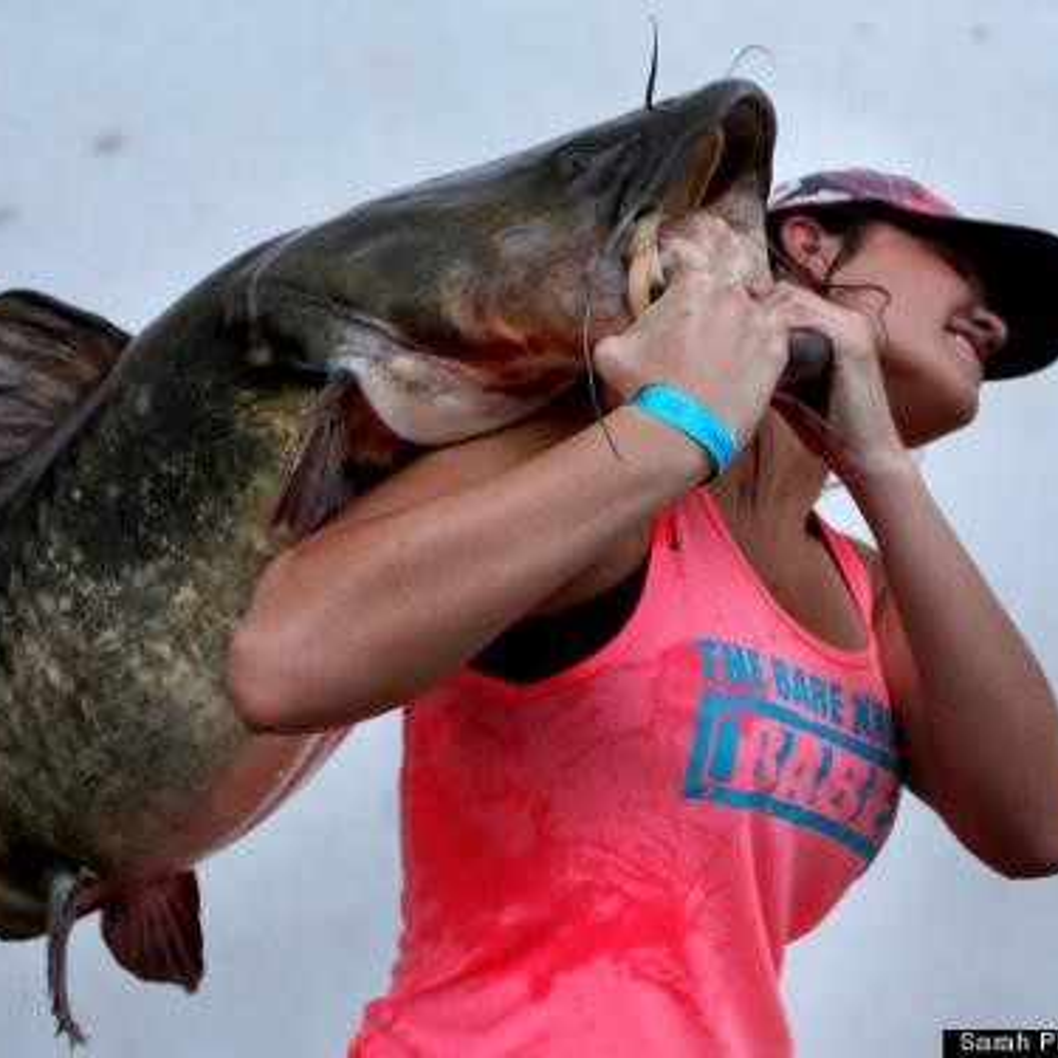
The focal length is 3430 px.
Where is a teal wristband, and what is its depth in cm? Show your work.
Pixel: (689, 421)
Opposite edges: (644, 387), (734, 452)
Size in pixels = sqrt((734 - 644)^2 + (452 - 387)^2) = 111 px
Actual size ≈ 5.6 cm
Distance = focal length * actual size / size in pixels = 3430 * 5.6 / 111 = 173.0 cm
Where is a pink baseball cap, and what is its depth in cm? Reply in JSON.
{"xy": [991, 249], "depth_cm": 213.9}
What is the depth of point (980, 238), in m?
2.126
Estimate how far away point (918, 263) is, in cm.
210.1
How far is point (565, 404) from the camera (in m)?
1.816
